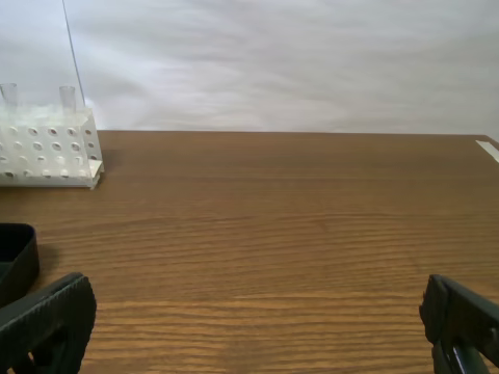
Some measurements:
The distance between the lens and the white perforated plastic rack at (28,145) is 41.2 centimetres.
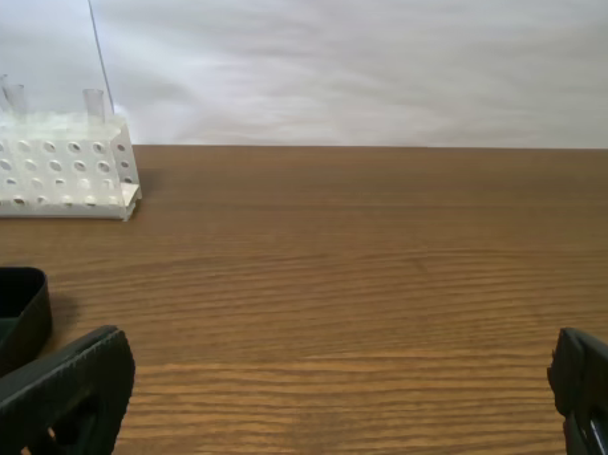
The distance between the lens and the white perforated plastic rack at (45,163) is 41.0 centimetres.
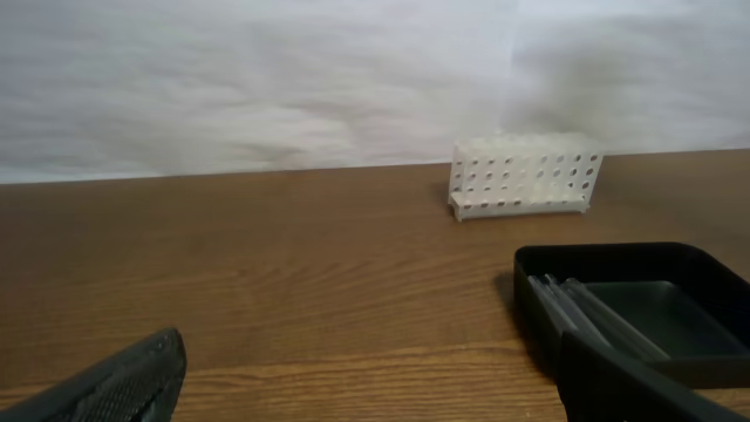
The distance between the lens and the white rack at (519,174) is 46.4 centimetres.
